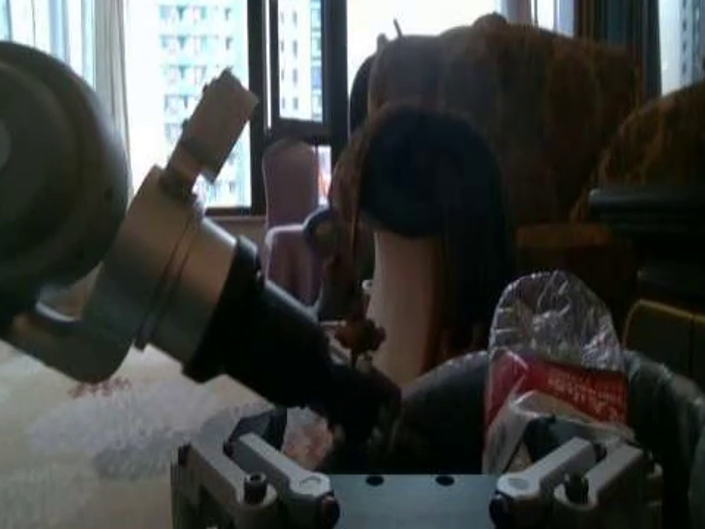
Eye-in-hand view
What is the depth value of pixel (439,2)?
Its depth is about 378 cm.
What's the range from the camera to pixel (564,153)?
Depth: 164 cm.
Based on this photo, what's the distance between pixel (564,153) and pixel (208,49)?
285 cm
